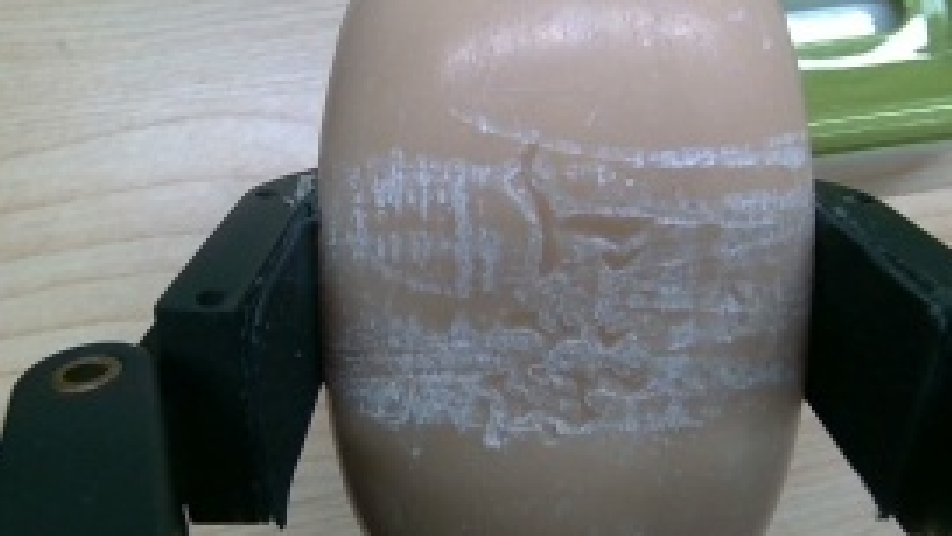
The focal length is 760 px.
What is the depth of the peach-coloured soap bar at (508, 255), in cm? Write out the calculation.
Real span ≈ 5.1 cm
Edge pixels: (323, 255), (810, 255)
Span in the image = 810 - 323 = 487 px
Depth = focal length × real span / span in the image = 760 × 5.1 / 487 = 8.0 cm
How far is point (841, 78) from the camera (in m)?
0.155
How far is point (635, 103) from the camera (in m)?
0.073
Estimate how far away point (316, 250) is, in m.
0.085
